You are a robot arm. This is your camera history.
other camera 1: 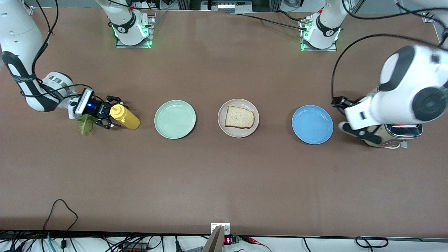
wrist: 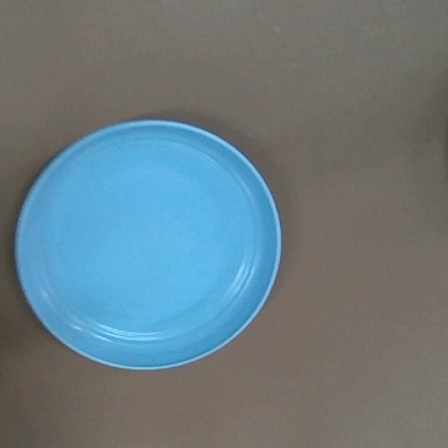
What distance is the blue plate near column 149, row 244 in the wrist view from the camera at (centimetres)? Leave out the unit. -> 43.7
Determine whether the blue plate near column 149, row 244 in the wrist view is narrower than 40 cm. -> Yes.
